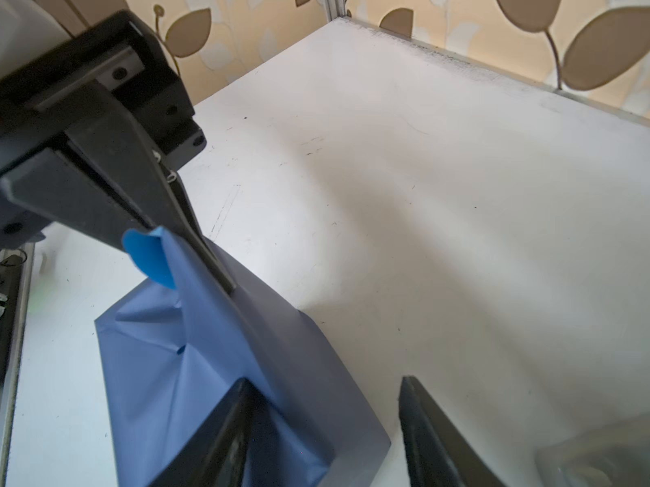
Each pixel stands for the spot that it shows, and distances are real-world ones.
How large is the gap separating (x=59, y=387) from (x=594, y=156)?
0.61 m

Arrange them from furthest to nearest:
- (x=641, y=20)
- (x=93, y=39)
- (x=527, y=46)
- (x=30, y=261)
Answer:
(x=30, y=261)
(x=527, y=46)
(x=641, y=20)
(x=93, y=39)

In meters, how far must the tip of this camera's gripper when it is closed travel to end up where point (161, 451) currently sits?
0.07

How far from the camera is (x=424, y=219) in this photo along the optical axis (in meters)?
0.29

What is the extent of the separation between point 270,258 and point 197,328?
0.700ft

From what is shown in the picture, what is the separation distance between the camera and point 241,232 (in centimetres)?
34.6

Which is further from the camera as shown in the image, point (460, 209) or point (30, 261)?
point (30, 261)

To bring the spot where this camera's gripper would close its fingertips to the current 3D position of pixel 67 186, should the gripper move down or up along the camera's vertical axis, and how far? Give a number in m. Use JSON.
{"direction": "up", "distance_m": 0.067}

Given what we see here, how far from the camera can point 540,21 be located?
335 millimetres

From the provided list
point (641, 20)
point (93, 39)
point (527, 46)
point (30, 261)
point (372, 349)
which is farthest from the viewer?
point (30, 261)

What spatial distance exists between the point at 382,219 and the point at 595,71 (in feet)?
1.01

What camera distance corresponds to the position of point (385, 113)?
394 mm

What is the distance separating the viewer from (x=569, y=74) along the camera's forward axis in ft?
1.11

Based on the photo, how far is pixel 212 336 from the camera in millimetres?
98

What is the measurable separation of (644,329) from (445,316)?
0.443 feet

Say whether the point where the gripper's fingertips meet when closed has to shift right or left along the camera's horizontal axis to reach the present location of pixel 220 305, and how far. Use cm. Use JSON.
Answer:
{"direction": "left", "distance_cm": 3.6}

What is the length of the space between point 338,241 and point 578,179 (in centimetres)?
24.7

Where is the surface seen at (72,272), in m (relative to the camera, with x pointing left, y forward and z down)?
(0.357, 0.386, 0.038)

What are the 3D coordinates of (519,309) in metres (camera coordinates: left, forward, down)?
(-0.161, 0.226, 0.050)

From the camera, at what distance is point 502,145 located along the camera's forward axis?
0.31 metres

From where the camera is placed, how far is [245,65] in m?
0.62

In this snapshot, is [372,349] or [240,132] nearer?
[372,349]

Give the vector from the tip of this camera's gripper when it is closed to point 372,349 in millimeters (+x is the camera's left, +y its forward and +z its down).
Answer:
(-42, 143, 37)

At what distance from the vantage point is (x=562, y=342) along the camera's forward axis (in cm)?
20.8

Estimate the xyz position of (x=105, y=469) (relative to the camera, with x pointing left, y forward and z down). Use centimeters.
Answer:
(19.3, 24.4, 18.6)

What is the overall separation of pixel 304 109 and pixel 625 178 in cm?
40.5

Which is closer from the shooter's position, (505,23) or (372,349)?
(372,349)
